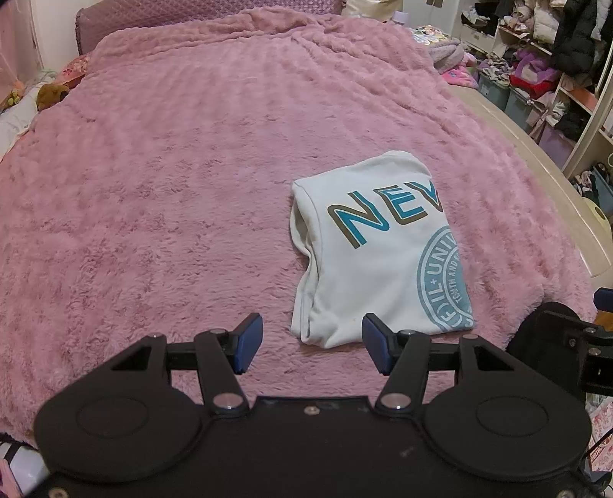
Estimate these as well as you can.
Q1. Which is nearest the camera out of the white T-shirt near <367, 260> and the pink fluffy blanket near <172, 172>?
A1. The white T-shirt, by the look of it.

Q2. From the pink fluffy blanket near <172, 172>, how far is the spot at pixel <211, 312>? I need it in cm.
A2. 29.6cm or so.

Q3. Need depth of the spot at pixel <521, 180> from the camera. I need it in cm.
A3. Roughly 52.9cm.

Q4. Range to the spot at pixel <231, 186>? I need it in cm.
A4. It's about 49.4cm away.

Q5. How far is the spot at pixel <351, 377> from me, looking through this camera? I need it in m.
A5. The depth is 0.330m.

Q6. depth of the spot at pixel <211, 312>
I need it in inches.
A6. Depth: 14.5in.

